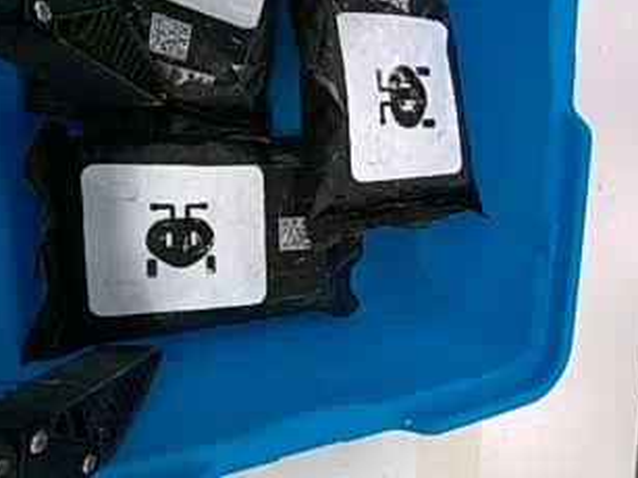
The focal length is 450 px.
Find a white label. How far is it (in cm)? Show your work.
Location: (173, 217)
Edge pixels: (86, 241), (265, 232)
Apparent span = √((265 − 86)² + (241 − 232)²) = 179 px
True span ≈ 6.5 cm
Distance from the camera = focal length × true span / apparent span = 450 × 6.5 / 179 = 16.3 cm
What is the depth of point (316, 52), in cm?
17.3
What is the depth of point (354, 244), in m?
0.207
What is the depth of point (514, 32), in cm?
19.3
